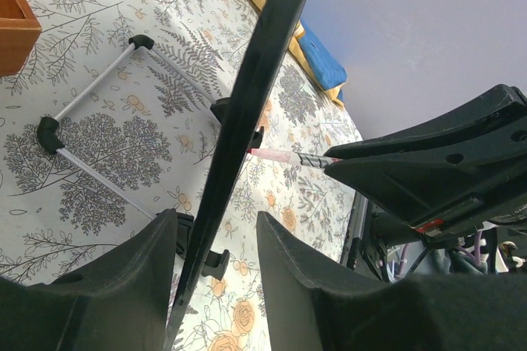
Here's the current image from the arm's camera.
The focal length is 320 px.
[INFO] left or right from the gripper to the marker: right
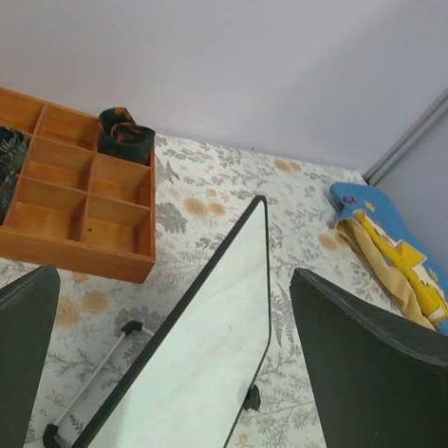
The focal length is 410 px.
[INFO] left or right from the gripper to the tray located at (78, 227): left
